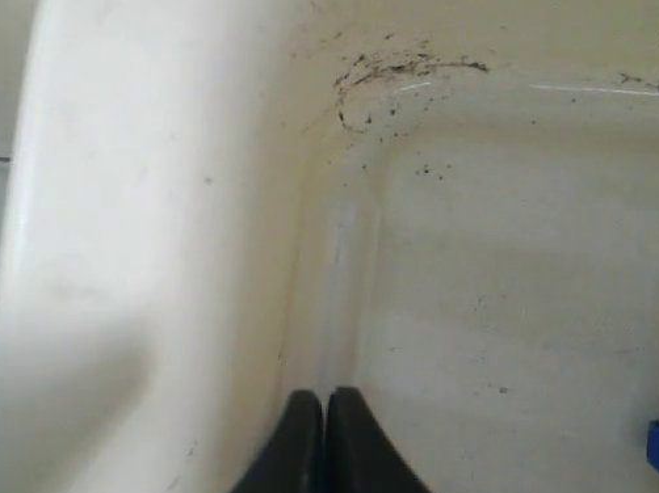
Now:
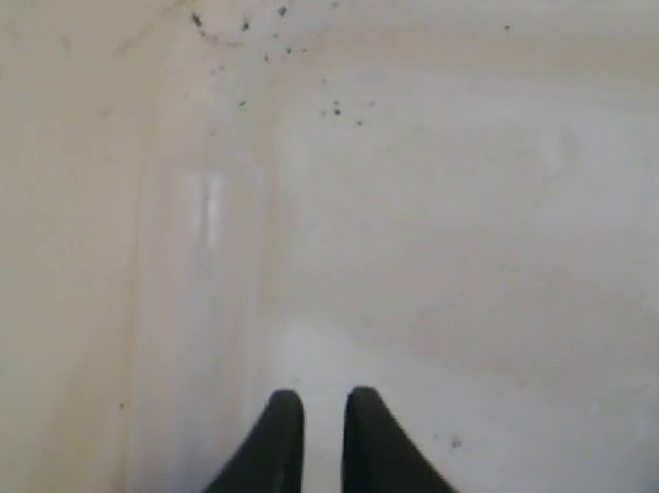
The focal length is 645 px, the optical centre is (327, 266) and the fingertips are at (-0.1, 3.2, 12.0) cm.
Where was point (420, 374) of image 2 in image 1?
[476, 343]
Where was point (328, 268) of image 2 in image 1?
[417, 271]
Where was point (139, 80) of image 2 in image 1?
[305, 151]
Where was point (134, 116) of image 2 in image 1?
[300, 172]
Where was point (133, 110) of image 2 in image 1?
[300, 169]
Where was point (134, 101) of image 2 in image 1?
[301, 163]
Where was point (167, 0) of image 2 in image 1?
[328, 105]
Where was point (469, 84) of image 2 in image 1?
[510, 155]
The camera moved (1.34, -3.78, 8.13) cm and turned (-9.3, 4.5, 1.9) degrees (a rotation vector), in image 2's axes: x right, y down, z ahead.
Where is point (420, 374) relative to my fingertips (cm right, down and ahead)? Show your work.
Match in image 1: (476, 343)
Lens distortion: small
Without the rotation = (476, 343) rotated by (9.3, -4.5, -1.9) degrees = (423, 233)
Parallax in y = 233 - 374 = -141 px
Pixels from centre = 233 - 266 = -33 px
Depth = (focal length · move down - pixels from centre · move ahead) / parallax = (645 · (-3.78) - (-33) · 8.13) / (-141) = (-2438.1 - (-268.29)) / (-141) = -2169.81 / (-141) = 15.4 cm
Right of the camera = (x - centre x) · depth / focal length = (420 - 327) · 15.4 / 645 = 2.2 cm
Down from the camera = (y - centre y) · depth / focal length = (374 - 266) · 15.4 / 645 = 2.6 cm
Offset = (right, down, depth) - fingertips = (2.2, 2.6, 15.4) - (-0.1, 3.2, 12.0) = (2.3, -0.6, 3.4) cm
If I closed now, would that point be between the fingertips? no
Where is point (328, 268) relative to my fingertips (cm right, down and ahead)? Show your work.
Match in image 1: (417, 271)
Lens distortion: small
Without the rotation = (417, 271) rotated by (9.3, -4.5, -1.9) degrees = (365, 164)
Parallax in y = 164 - 268 = -104 px
Pixels from centre = 164 - 266 = -102 px
Depth = (focal length · move down - pixels from centre · move ahead) / parallax = (645 · (-3.78) - (-102) · 8.13) / (-104) = (-2438.1 - (-829.26)) / (-104) = -1608.84 / (-104) = 15.5 cm
Right of the camera = (x - centre x) · depth / focal length = (328 - 327) · 15.5 / 645 = 0.0 cm
Down from the camera = (y - centre y) · depth / focal length = (268 - 266) · 15.5 / 645 = 0.0 cm
Offset = (right, down, depth) - fingertips = (0.0, 0.0, 15.5) - (-0.1, 3.2, 12.0) = (0.1, -3.2, 3.5) cm
If I closed now, would that point be between the fingertips? no
